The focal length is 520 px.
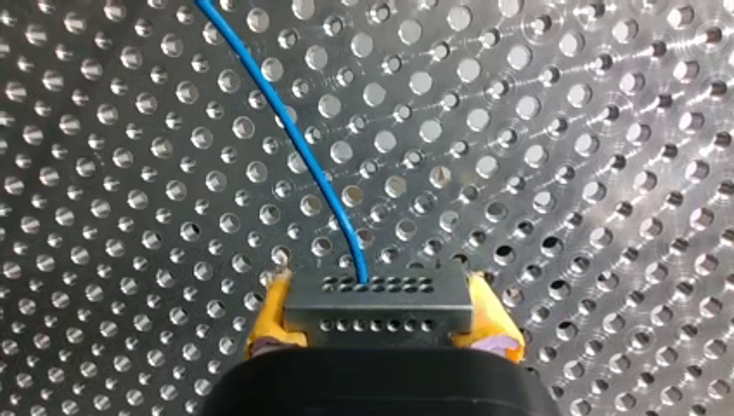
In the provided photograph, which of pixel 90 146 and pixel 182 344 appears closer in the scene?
pixel 90 146

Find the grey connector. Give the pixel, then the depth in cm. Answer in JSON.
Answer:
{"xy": [378, 300], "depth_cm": 11.7}

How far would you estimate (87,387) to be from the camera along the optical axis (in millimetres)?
279

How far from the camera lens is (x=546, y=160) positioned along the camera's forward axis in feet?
0.717

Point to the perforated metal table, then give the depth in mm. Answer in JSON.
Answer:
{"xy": [561, 130], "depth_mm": 215}

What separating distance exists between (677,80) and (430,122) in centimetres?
9.7

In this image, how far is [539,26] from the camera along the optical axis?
20.5 cm

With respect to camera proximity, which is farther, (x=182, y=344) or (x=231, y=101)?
(x=182, y=344)

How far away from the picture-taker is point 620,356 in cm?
23.8

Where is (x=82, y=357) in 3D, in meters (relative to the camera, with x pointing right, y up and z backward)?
(-0.150, -0.071, -0.274)

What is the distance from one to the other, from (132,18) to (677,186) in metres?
0.239

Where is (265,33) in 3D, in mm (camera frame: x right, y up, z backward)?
(-43, 79, -219)

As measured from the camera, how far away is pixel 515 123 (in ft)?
0.708

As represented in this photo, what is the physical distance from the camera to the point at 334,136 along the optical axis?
227mm

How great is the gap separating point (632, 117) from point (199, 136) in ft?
0.604

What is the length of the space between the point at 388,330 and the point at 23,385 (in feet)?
0.862

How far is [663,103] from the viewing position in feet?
0.679

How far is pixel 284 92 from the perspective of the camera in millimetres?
224

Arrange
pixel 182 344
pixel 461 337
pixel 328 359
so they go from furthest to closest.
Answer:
pixel 182 344 → pixel 461 337 → pixel 328 359
